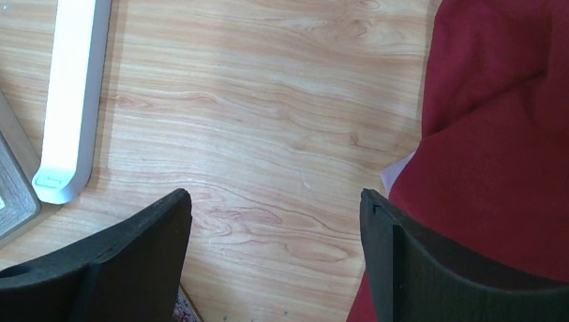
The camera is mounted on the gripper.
* **true distance the surface at [516, 134] to the surface at [455, 302]:** 7.5 inches
* **the surface at [484, 60] depth (from camera):** 9.5 inches
* **depth excess of the surface at [273, 59] over the surface at [455, 302]:** 8.6 inches
* **the surface at [516, 134] distance from viewpoint:** 8.7 inches
* **Euclidean distance the surface at [484, 60] to the surface at [457, 175]:** 3.2 inches
* **camera range to the surface at [17, 112]:** 12.6 inches
* **more remote of the surface at [457, 175] and the surface at [177, 136]:** the surface at [177, 136]
